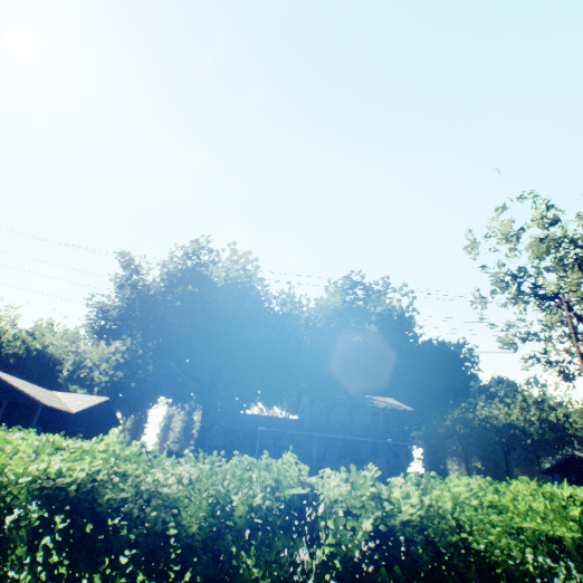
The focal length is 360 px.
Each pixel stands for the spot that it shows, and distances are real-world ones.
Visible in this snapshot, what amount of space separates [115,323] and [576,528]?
57.5m

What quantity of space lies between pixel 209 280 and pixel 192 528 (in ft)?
170

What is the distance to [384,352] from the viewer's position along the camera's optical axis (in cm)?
5771

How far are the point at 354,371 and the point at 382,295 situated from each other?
18741 millimetres

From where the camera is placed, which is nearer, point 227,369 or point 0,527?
point 0,527

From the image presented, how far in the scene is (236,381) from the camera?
5350 cm

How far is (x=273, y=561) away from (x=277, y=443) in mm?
35187

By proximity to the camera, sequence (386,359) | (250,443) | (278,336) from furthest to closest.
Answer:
(386,359) → (278,336) → (250,443)

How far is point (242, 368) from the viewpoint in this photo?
5183 cm

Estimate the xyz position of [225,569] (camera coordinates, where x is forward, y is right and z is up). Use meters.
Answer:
(2.31, -0.43, -1.81)

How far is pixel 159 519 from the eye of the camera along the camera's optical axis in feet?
7.68

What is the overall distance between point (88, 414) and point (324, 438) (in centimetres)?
2268

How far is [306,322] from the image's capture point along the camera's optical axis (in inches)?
2545

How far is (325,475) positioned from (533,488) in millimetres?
1882

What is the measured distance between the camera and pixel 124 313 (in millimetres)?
54558

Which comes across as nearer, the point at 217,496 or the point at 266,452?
the point at 217,496

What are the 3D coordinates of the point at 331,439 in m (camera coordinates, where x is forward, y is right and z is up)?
(36.40, 4.03, -15.20)

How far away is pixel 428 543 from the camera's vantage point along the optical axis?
2580 mm

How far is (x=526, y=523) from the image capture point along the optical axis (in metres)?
2.72

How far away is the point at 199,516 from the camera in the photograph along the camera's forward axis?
7.88 feet

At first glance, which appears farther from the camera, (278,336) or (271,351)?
(271,351)

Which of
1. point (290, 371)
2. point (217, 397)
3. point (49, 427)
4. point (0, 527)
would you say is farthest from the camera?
point (217, 397)

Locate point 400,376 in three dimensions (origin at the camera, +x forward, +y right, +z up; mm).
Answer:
(61726, 18754, -14934)
